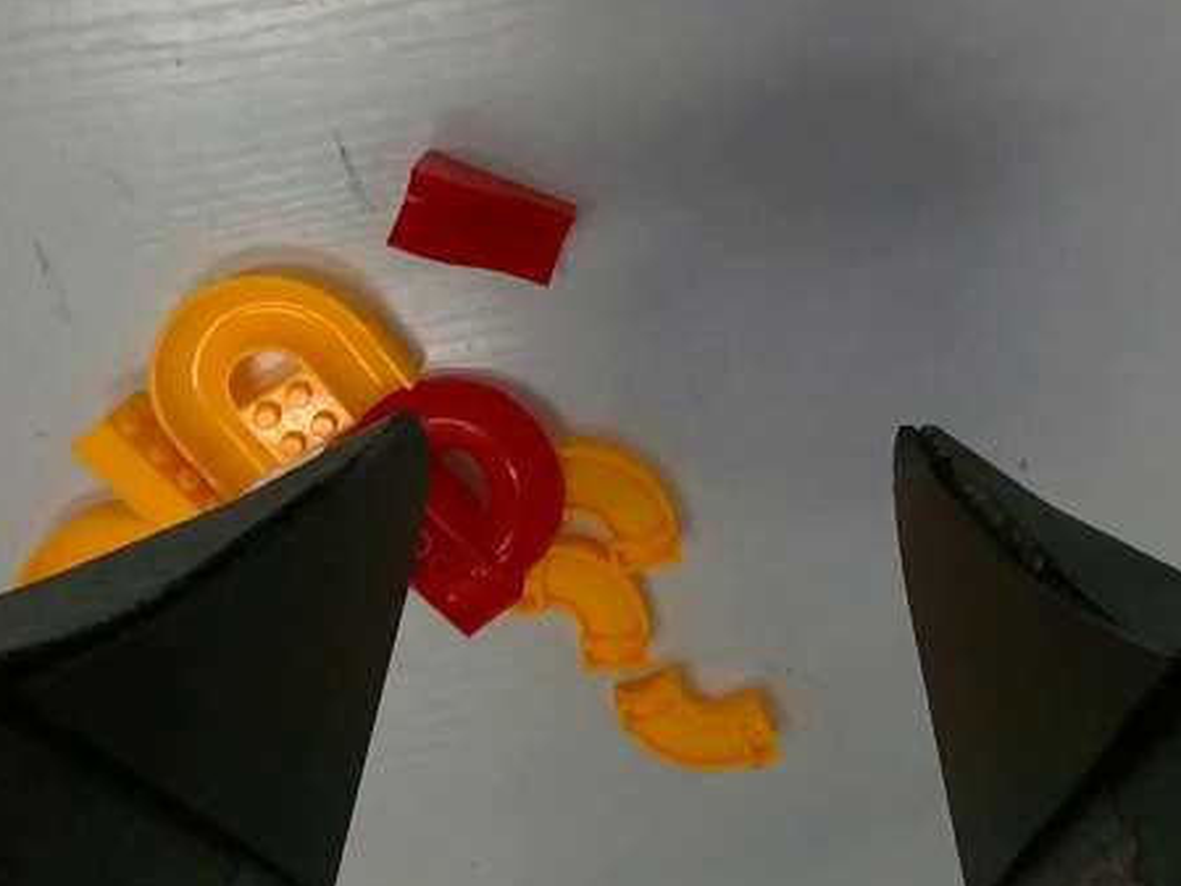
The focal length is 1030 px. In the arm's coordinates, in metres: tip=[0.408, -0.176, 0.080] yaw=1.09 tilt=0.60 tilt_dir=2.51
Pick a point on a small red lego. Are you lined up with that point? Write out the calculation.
Small red lego: pixel (466, 216)
Where the gripper would land if lowered vertically: (639, 303)
Offset right in the picture ≈ -0.033 m
Offset up in the picture ≈ 0.021 m
Picture right, in the arm's axes = (cos(yaw), sin(yaw)) = (cos(1.09), sin(1.09)) = (0.462, 0.887)
Picture up, in the arm's axes = (-sin(yaw), cos(yaw)) = (-0.887, 0.462)
Move = offset right × picture right + offset up × picture up = -0.033 × (0.462, 0.887) + 0.021 × (-0.887, 0.462) = (-0.034, -0.020) m
Target = tip + move = (0.408, -0.176) + (-0.034, -0.020) = (0.374, -0.196) m
Length of the move = √((-0.034)² + (-0.020)²) = 0.039 m
Lined up (within 0.02 m)? 0.039 ≥ 0.02, so no
